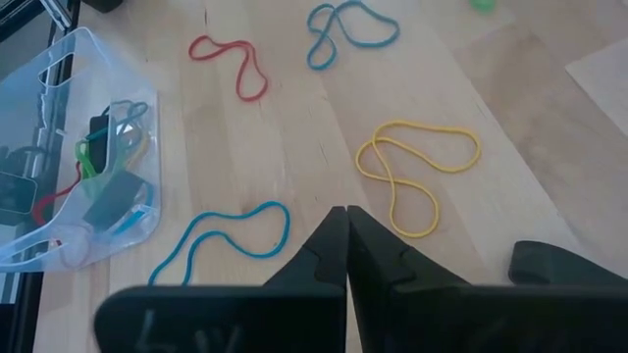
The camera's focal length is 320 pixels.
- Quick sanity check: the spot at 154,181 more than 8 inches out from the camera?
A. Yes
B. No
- A.
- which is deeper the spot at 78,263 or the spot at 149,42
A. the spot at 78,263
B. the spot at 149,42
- B.
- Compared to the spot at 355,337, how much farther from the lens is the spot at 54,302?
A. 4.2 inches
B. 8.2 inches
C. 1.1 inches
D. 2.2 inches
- A.
